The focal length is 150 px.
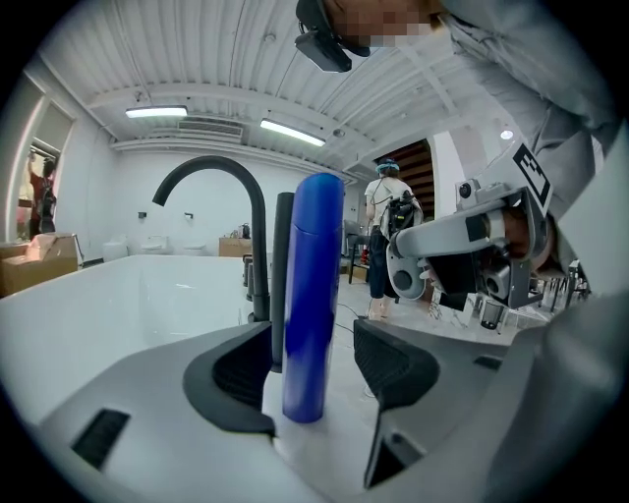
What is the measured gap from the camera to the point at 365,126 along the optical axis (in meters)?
2.121

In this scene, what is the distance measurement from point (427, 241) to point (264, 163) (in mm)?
3796

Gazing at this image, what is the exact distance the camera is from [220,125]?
1866mm

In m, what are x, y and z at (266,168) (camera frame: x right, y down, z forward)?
(-1.129, -1.912, 3.132)

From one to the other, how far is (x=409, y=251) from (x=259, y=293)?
214mm

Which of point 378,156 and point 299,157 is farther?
point 299,157

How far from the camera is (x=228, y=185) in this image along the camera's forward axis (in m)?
2.784

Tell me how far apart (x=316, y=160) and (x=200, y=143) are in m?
2.705

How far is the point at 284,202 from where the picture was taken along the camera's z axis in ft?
0.442

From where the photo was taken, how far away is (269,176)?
3185 mm

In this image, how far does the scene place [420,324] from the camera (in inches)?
48.57

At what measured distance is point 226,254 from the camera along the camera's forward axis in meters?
2.290

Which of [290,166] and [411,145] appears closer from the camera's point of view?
[411,145]

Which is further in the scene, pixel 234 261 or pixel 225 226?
pixel 225 226

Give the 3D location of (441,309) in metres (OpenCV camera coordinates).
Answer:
(1.326, 0.630, 1.215)

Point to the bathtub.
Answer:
(119,295)

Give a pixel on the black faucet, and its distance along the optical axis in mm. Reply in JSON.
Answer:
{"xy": [258, 226], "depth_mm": 233}

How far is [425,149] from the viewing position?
6.889 ft

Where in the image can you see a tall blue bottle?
(313, 295)

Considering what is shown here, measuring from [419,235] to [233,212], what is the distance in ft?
11.316
